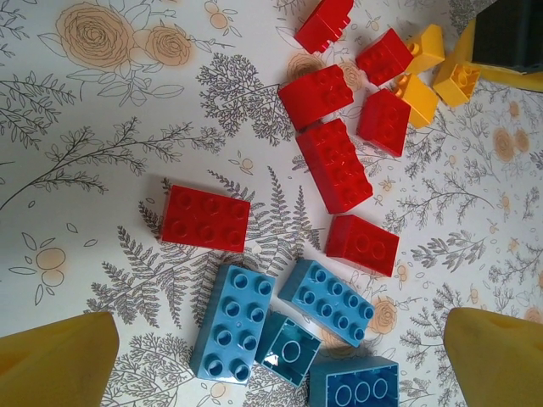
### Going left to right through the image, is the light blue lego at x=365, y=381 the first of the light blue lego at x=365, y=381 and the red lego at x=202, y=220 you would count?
No.

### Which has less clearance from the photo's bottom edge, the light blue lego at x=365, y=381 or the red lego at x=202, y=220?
The light blue lego.

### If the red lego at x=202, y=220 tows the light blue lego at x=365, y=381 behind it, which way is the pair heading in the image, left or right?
Left.

